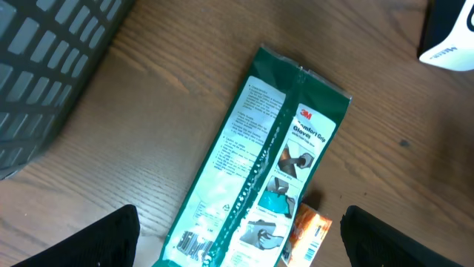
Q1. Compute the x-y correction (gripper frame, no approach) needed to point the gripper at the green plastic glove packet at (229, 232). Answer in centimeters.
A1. The gripper should go 1.0 centimeters to the left and 15.5 centimeters down.

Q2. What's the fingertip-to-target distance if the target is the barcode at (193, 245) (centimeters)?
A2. About 21.5 centimeters straight-line.

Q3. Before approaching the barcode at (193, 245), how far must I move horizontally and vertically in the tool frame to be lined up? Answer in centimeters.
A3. In gripper coordinates, pointing the fingers straight at the barcode at (193, 245) calls for a shift of 5.2 centimeters to the left and 16.9 centimeters down.

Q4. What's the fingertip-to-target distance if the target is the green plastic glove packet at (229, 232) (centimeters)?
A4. About 20.3 centimeters straight-line.

